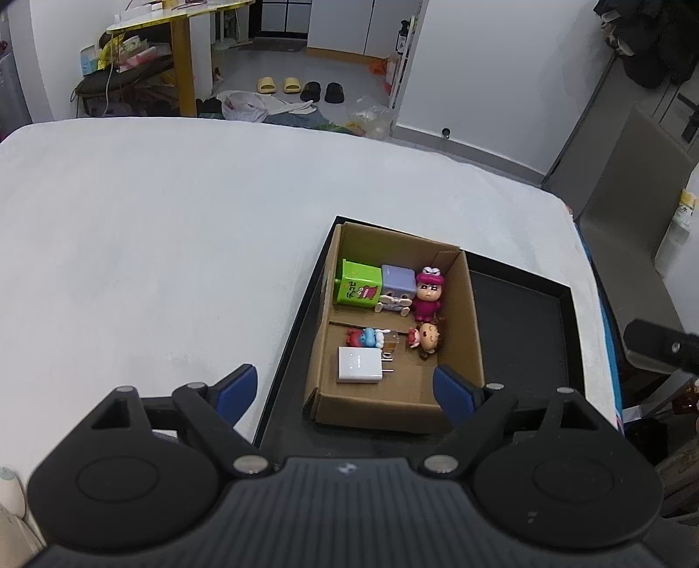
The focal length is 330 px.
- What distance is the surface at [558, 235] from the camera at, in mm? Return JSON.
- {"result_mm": 560}
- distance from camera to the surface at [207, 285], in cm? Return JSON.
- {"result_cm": 39.3}
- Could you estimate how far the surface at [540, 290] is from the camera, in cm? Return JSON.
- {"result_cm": 46.6}
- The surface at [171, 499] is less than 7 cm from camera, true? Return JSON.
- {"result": true}
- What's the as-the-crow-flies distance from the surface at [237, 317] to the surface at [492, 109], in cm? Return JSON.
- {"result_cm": 149.7}
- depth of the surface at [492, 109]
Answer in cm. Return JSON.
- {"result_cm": 125.3}
